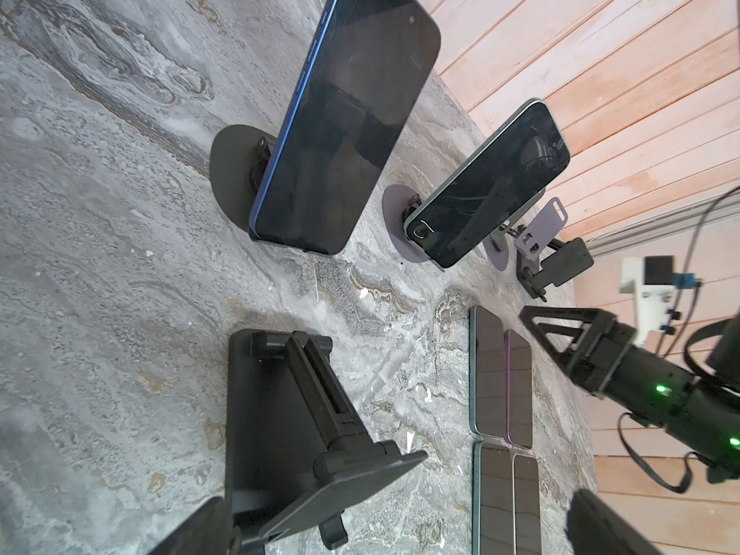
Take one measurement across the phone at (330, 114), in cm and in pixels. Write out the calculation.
Actual span: about 6.7 cm
Endpoints: (291, 100), (396, 139)
Apparent span = sqrt((396 - 291)^2 + (139 - 100)^2) = 112 px
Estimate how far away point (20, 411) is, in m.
0.145
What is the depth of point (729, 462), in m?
0.271
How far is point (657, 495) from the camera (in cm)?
62.4
